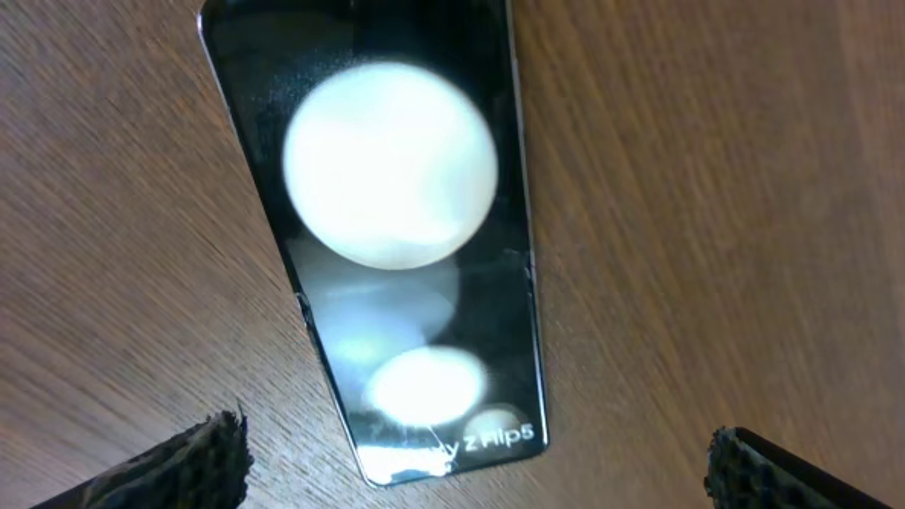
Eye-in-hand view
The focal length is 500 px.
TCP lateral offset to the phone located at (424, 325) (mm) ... left 20
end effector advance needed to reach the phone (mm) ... 64
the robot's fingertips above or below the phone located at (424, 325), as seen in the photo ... below
